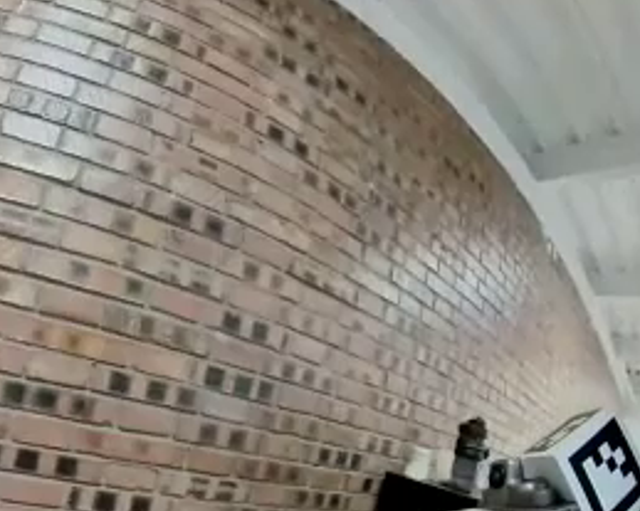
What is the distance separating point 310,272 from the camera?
0.975 metres

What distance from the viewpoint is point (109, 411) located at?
1.853 feet

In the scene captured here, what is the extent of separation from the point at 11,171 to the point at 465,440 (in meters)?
1.269

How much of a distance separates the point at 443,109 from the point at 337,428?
4.365ft

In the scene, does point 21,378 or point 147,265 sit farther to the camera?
point 147,265

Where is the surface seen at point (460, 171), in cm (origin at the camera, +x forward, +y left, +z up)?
(166.5, -56.1, 34.1)

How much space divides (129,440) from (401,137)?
4.116 ft

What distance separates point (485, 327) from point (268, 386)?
44.73 inches

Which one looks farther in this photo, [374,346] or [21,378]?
[374,346]

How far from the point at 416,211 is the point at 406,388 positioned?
0.564 metres

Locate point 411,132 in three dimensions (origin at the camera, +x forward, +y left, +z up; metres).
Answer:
(1.446, -0.324, 0.425)

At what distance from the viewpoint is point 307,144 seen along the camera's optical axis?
1062 millimetres

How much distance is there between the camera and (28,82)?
1.976ft

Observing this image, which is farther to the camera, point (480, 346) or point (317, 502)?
point (480, 346)

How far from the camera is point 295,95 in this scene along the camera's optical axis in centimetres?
107.7

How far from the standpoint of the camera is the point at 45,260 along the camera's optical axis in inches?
21.60

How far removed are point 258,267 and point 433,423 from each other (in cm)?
87.8

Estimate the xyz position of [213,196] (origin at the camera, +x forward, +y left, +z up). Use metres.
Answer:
(0.824, 0.217, 0.134)

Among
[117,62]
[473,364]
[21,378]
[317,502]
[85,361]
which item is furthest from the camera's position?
[473,364]

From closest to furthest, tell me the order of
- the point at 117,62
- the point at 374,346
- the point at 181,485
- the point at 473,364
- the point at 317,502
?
the point at 181,485
the point at 117,62
the point at 317,502
the point at 374,346
the point at 473,364

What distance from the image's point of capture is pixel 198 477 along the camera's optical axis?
664 millimetres

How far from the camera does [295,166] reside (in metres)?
1.011

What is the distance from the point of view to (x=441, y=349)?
1.365 metres
